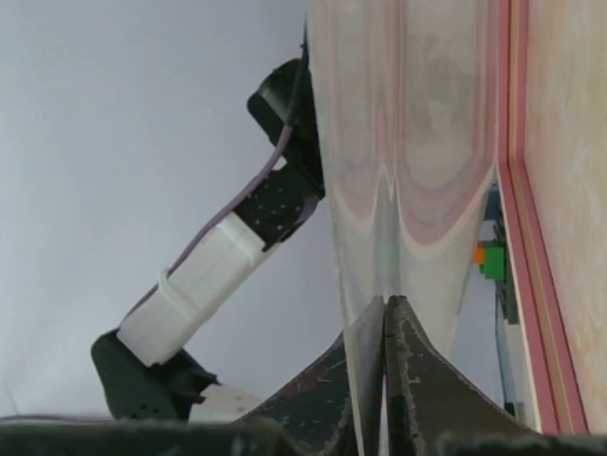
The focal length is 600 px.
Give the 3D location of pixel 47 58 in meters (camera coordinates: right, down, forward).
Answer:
(-0.319, -0.215, 0.812)

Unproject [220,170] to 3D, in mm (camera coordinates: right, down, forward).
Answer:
(-109, -78, 838)

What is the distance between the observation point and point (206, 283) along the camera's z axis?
605 mm

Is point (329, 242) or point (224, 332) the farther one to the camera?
point (224, 332)

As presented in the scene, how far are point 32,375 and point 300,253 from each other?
53.3 centimetres

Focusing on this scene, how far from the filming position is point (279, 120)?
1.831 feet

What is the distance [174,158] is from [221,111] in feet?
0.324

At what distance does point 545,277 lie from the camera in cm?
34.5

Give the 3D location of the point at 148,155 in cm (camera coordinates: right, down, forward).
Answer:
(-20.4, -9.8, 84.7)

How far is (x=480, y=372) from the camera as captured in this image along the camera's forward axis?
0.909m

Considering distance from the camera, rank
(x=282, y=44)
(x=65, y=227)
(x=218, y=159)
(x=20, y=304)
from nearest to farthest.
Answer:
(x=282, y=44)
(x=218, y=159)
(x=65, y=227)
(x=20, y=304)

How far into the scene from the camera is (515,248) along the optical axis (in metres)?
0.385

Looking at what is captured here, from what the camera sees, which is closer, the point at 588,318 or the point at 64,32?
the point at 588,318

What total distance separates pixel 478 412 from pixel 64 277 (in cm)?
97.1

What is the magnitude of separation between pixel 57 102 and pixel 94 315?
0.340 meters

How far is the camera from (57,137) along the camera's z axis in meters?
0.862

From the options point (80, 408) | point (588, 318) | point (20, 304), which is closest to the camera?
point (588, 318)

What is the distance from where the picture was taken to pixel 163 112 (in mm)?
814

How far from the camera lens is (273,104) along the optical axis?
55.8 centimetres

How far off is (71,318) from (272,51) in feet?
1.801

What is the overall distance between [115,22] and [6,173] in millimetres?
285

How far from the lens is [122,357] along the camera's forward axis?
62.5cm
